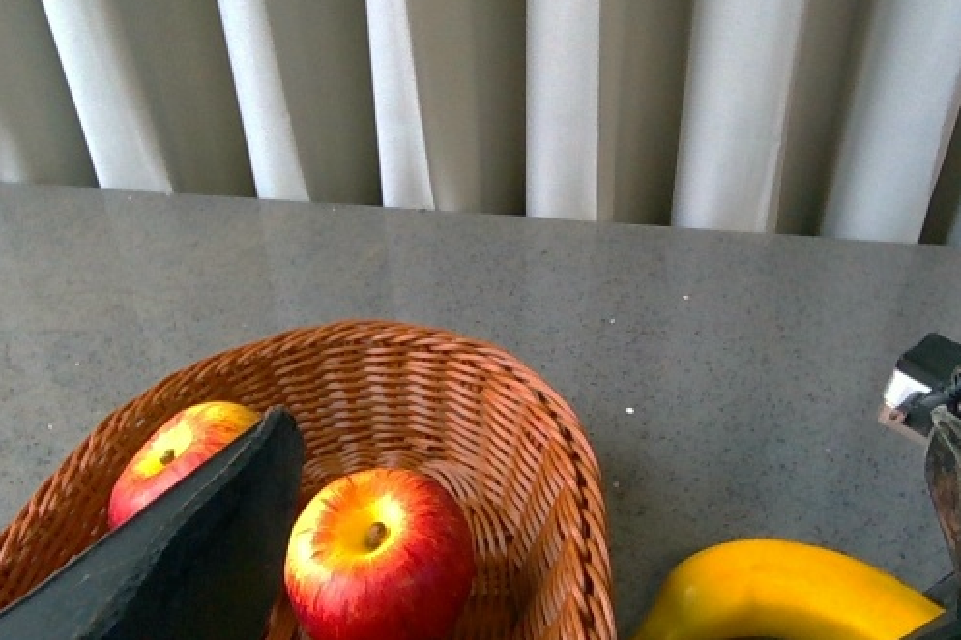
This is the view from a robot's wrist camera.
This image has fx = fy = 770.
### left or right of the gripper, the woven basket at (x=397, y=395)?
For the woven basket at (x=397, y=395), it's left.

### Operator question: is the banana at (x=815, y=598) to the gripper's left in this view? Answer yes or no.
No.

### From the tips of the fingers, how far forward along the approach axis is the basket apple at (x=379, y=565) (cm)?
Approximately 11 cm.

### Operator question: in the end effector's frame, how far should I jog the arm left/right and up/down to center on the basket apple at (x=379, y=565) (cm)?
In the gripper's frame, pointing the fingers straight at the basket apple at (x=379, y=565) calls for a shift of 6 cm to the left and 16 cm down.

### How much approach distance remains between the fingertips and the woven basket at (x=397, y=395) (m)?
Approximately 0.25 m.

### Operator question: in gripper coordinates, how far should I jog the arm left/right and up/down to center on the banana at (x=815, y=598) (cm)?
To center the banana at (x=815, y=598) on the tool axis, the gripper moves 11 cm to the right and 21 cm down.

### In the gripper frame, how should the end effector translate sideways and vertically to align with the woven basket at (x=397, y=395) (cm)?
Move 8 cm to the left and 19 cm down.

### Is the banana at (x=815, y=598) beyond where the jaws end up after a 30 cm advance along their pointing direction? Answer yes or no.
No.

